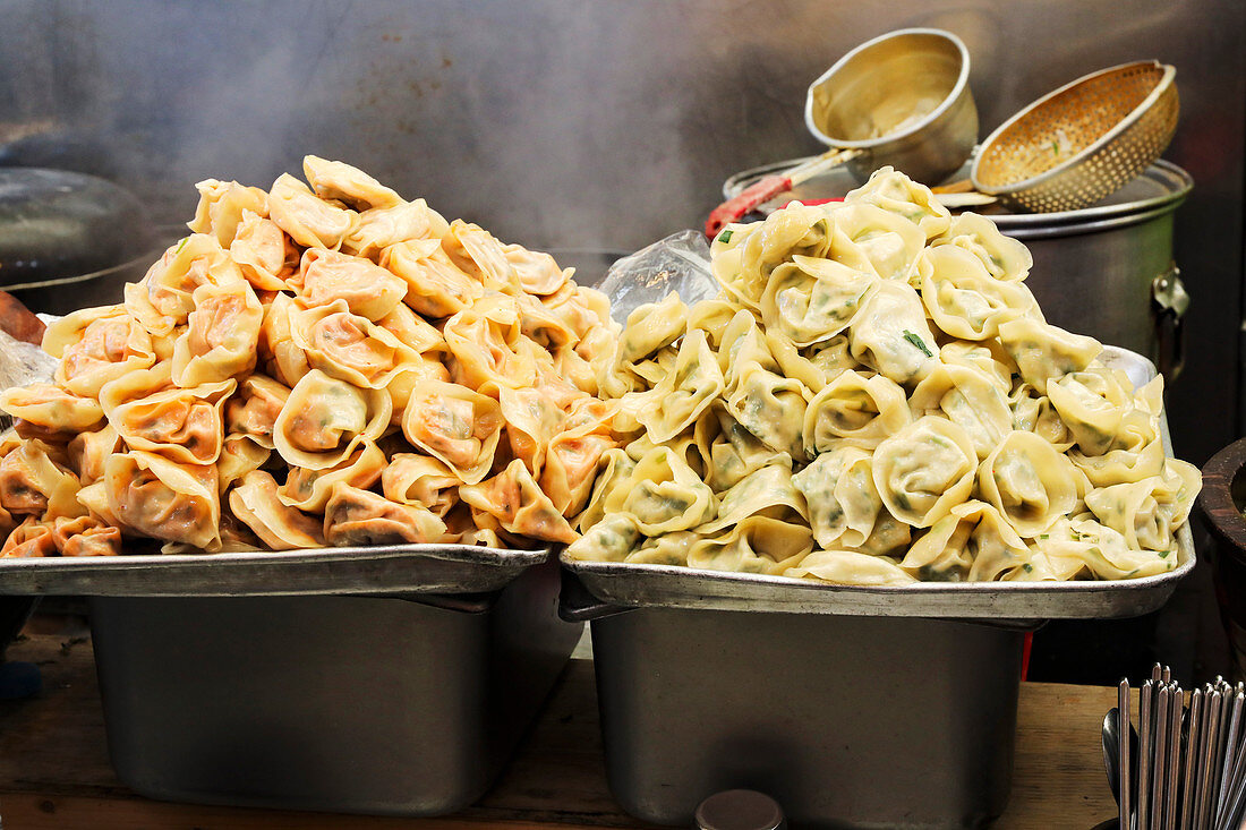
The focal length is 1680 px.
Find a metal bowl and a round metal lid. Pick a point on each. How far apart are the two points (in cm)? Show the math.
Metal bowl: at (898, 105), depth ≈ 177.2 cm
Round metal lid: at (1116, 205), depth ≈ 161.3 cm
Offset in the image plane ≈ 22.1 cm
Depth offset = 177.2 - 161.3 = 15.9 cm
Distance = sqrt(offset in the image plane^2 + depth offset^2) = sqrt(22.1^2 + 15.9^2) = 27.2 cm
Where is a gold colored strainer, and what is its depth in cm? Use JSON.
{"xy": [1081, 138], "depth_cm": 170.5}
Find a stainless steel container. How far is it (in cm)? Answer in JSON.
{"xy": [325, 693], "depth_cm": 113.2}
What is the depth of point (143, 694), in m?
1.150
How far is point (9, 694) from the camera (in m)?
1.296
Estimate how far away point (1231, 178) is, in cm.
181.0
